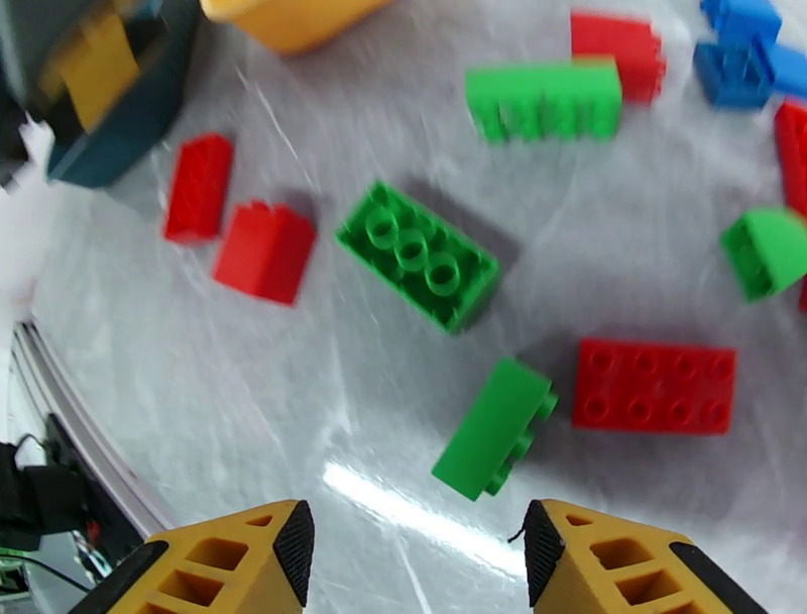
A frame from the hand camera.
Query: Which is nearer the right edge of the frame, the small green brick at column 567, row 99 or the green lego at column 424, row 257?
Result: the small green brick
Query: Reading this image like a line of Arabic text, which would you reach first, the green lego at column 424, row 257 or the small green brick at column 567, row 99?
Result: the small green brick
